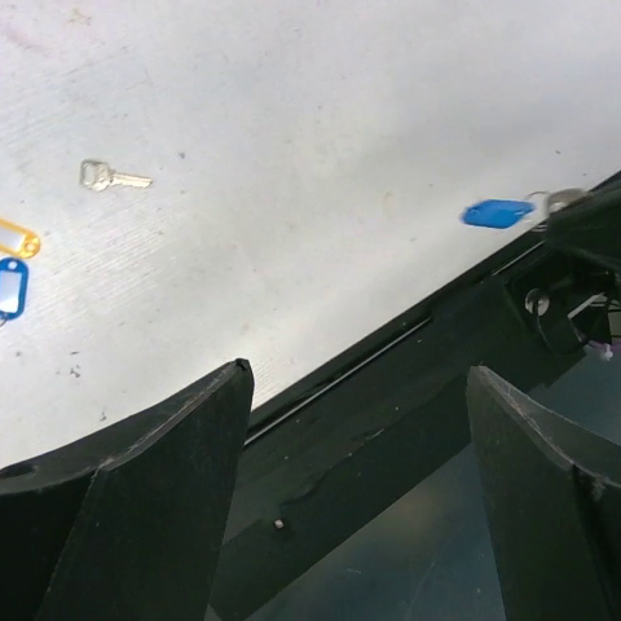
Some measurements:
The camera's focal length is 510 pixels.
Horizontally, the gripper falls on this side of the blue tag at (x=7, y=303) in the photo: right
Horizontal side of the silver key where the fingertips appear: right
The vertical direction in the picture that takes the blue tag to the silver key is up.
